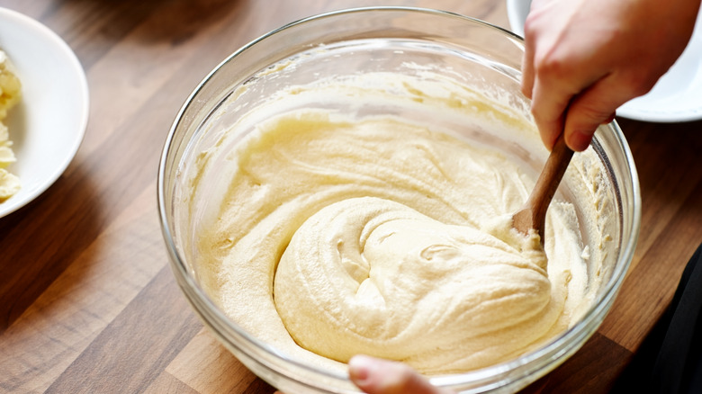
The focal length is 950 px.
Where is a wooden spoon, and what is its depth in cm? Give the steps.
Location: (544, 191)
Opposite edges: (524, 233), (564, 138)
Size in the image = √((564 - 524)² + (233 - 138)²) = 103 px
Physical size ≈ 5.5 cm
Distance from the camera = focal length · physical size / size in the image = 950 · 5.5 / 103 = 50.7 cm
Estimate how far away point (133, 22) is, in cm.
65.1
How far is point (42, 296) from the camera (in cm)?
53.0
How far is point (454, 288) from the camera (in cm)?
49.5
